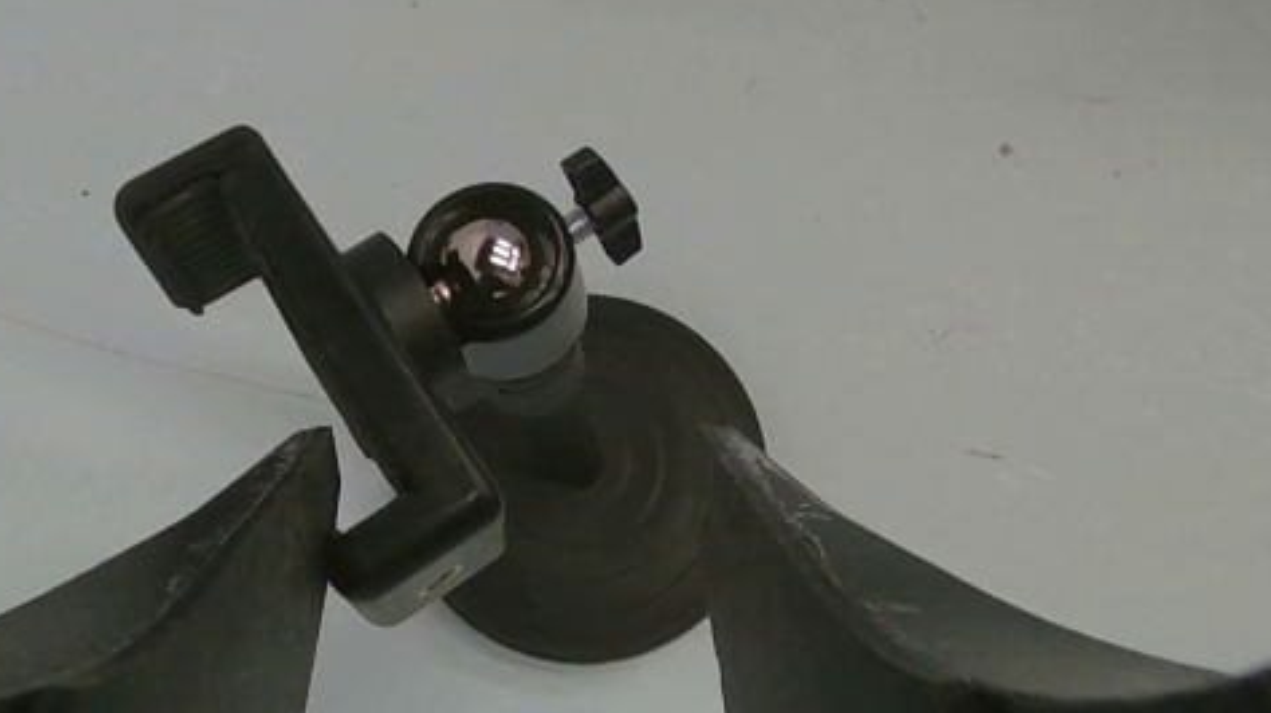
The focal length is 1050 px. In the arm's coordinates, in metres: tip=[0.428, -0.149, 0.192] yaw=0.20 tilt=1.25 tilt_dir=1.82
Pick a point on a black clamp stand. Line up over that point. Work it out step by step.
Black clamp stand: pixel (529, 408)
Spot straight below the gripper: (609, 558)
Offset right in the picture ~ -0.007 m
Offset up in the picture ~ 0.018 m
Picture right, in the arm's axes = (cos(yaw), sin(yaw)) = (cos(0.20), sin(0.20)) = (0.980, 0.199)
Picture up, in the arm's axes = (-sin(yaw), cos(yaw)) = (-0.199, 0.980)
Move = offset right * picture right + offset up * picture up = -0.007 * (0.980, 0.199) + 0.018 * (-0.199, 0.980) = (-0.010, 0.016) m
Goal = tip + move = (0.428, -0.149) + (-0.010, 0.016) = (0.418, -0.133) m
Length of the move = sqrt((-0.010)**2 + 0.016**2) = 0.019 m
Lined up already (within 0.02 m)? 0.019 < 0.02, so yes
